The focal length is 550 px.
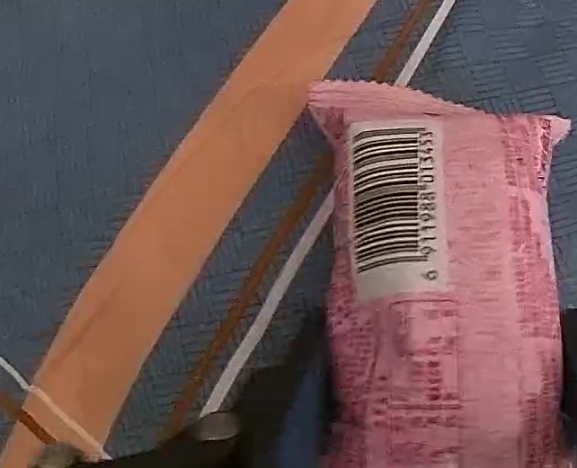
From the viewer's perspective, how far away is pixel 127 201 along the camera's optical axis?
0.480ft

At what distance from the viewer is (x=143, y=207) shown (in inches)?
5.72

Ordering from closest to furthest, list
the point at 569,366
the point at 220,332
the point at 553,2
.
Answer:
the point at 569,366 < the point at 220,332 < the point at 553,2

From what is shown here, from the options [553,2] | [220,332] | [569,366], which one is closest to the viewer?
[569,366]

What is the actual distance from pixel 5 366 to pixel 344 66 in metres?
0.13

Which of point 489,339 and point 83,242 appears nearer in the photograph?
point 489,339

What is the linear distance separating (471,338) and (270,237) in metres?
0.06

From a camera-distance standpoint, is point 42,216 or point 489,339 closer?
point 489,339

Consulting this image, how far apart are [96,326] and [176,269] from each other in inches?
1.04

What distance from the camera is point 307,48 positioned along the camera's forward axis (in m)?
0.16

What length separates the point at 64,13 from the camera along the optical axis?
17.3cm

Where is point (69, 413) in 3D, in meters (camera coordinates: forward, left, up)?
(0.128, 0.058, -0.045)

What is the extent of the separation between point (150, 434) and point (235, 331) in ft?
0.11

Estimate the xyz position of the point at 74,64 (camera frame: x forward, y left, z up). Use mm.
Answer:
(164, 72, 51)

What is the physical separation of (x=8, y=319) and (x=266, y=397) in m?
0.09

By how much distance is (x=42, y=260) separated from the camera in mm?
142

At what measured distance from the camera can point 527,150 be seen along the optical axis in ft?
0.36

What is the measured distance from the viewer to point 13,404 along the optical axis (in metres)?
0.13

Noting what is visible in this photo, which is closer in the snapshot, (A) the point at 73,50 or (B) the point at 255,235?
(B) the point at 255,235

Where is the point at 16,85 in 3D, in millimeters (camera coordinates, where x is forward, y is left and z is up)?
(163, 93, 45)

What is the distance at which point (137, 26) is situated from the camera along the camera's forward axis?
0.548ft

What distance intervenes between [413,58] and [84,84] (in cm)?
10.2

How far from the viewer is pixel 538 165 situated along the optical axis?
110 millimetres
